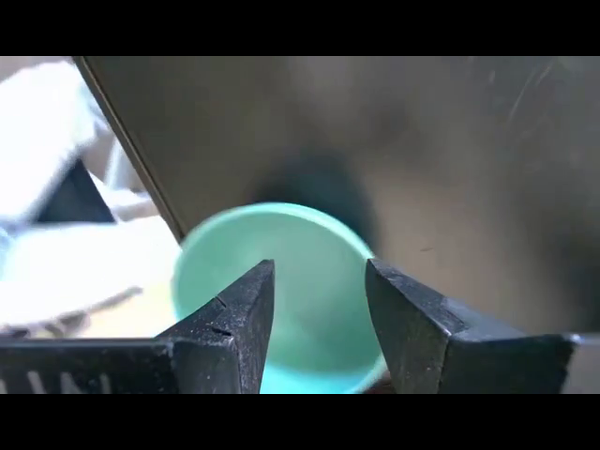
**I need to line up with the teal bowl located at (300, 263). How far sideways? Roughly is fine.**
left: 1 centimeter

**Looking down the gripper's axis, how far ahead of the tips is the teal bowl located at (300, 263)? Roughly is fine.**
11 centimeters

